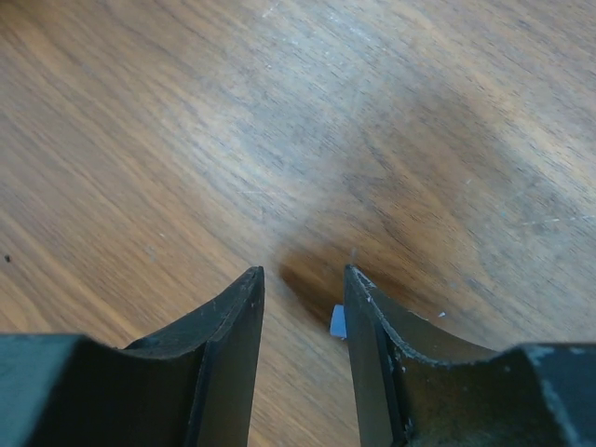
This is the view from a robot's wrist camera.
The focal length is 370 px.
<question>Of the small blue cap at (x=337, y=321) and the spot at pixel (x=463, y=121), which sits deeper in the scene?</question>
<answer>The small blue cap at (x=337, y=321)</answer>
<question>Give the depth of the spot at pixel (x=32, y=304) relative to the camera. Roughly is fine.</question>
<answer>0.22 meters</answer>
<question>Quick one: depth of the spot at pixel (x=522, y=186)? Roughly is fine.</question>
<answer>0.13 meters</answer>
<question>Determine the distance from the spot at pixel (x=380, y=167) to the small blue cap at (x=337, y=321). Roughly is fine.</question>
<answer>0.07 meters</answer>
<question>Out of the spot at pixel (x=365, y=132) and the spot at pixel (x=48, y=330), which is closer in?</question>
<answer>The spot at pixel (x=365, y=132)</answer>
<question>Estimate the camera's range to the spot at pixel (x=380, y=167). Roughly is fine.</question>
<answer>0.14 meters</answer>
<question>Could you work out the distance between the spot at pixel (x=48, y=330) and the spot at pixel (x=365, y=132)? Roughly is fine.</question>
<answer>0.22 meters</answer>
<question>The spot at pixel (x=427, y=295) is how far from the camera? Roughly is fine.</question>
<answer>0.14 meters</answer>
